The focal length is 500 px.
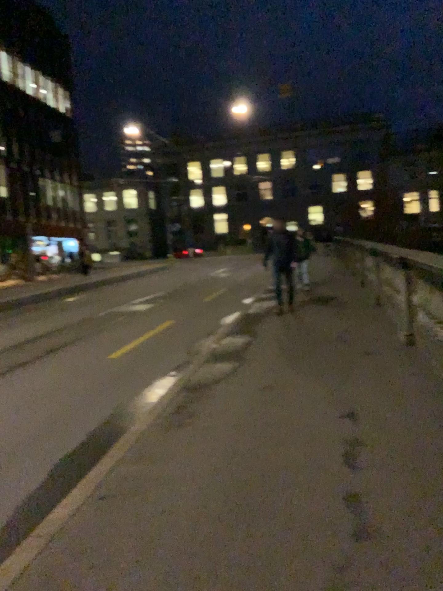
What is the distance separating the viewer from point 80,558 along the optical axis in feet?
8.14

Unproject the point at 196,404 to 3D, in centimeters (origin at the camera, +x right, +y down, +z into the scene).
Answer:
(-23, 110, 472)

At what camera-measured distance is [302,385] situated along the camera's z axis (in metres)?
4.89

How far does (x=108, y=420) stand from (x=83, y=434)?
326 mm

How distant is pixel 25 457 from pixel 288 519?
2.40 metres

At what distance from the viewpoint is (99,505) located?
9.80 ft

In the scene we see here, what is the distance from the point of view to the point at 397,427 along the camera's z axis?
3582 mm

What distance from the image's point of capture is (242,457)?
341cm

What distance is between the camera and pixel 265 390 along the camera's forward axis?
490 centimetres

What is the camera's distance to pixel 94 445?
13.4 ft

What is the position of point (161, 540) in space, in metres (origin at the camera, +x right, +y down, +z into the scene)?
(-0.30, 1.30, 2.56)

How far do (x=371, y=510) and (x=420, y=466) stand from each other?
0.57 meters

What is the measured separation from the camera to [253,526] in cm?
259

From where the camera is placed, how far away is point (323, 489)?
2.86 meters

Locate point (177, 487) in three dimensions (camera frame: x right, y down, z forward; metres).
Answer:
(-0.27, 1.23, 3.09)
